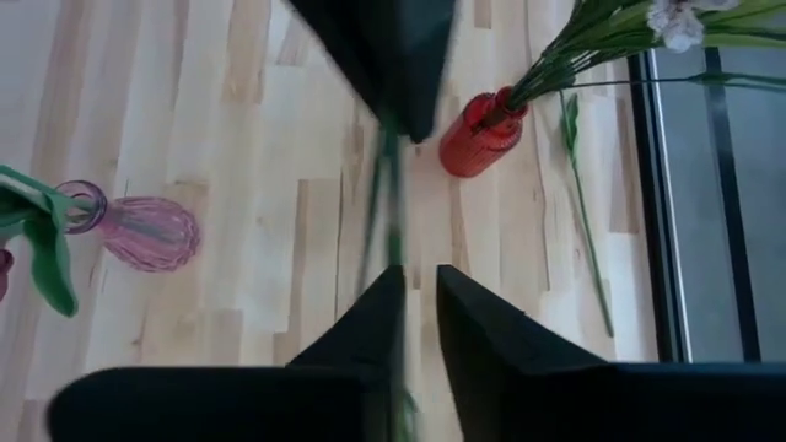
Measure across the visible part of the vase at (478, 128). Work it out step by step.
Real size ≈ 5.4 cm
Endpoints: (462, 113), (503, 153)
Size in pixels = sqrt((503 - 462)^2 + (153 - 113)^2) = 57 px
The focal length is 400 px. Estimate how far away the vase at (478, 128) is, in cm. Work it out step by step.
Depth = focal length * real size / size in pixels = 400 * 5.4 / 57 = 37.9 cm
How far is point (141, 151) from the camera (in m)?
0.397
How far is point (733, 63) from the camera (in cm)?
163.3
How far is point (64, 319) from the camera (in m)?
0.359
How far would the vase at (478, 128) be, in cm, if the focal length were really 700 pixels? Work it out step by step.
Depth = focal length * real size / size in pixels = 700 * 5.4 / 57 = 66.3 cm
